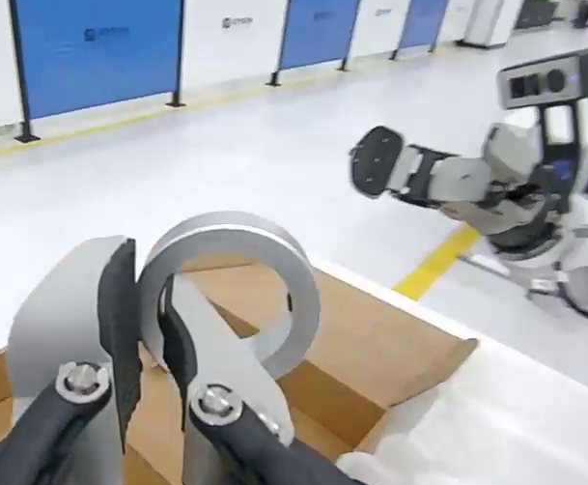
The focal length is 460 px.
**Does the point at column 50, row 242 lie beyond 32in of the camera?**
yes

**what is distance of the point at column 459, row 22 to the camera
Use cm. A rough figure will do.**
735

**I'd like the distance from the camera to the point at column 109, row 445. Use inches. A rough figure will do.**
3

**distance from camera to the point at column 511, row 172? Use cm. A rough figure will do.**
37

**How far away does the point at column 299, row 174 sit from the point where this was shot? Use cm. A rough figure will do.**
305

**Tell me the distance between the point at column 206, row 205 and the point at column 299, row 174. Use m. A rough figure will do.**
0.79

